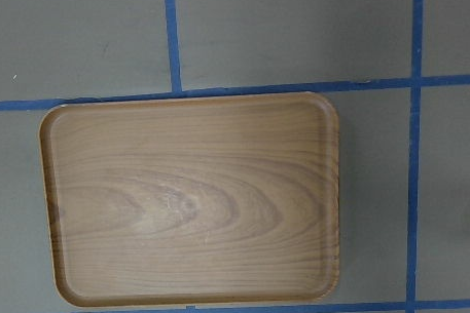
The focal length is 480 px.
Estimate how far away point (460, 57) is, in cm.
47.9
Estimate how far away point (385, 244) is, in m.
0.516
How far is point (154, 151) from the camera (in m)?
0.506
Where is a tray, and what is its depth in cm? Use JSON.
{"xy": [186, 198], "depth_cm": 51.4}
